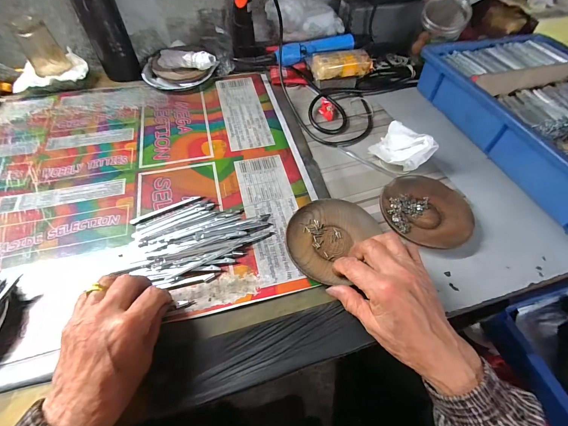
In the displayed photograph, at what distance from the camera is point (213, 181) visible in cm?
40.1

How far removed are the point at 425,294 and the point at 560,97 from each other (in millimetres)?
514

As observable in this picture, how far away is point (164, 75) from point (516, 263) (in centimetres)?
63.4

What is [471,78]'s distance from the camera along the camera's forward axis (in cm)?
46.0

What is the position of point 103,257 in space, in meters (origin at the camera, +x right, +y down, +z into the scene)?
(-0.210, 0.051, 0.326)

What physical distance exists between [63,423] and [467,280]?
1.299ft

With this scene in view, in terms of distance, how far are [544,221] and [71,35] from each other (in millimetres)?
827

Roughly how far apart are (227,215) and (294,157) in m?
0.147

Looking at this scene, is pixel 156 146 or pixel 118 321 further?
pixel 156 146

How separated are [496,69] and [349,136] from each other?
0.299 meters

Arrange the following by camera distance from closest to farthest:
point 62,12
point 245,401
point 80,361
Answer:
point 80,361 → point 62,12 → point 245,401

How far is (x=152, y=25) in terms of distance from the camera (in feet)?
1.766

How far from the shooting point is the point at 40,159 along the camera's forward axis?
16.25 inches

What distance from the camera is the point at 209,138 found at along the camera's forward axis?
1.492 feet

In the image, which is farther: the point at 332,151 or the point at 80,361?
the point at 332,151

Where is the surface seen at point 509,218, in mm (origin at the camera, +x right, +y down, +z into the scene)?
(316, 8, 392)

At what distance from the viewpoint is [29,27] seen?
46.1cm

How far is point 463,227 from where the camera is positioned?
0.354 metres

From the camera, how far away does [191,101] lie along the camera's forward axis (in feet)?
1.692

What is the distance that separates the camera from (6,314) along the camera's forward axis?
0.897ft

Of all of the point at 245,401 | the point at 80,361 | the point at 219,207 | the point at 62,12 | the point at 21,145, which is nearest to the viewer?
the point at 80,361

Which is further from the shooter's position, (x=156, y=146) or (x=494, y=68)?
(x=494, y=68)

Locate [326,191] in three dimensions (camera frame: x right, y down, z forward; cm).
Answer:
(6.1, -3.1, 40.0)
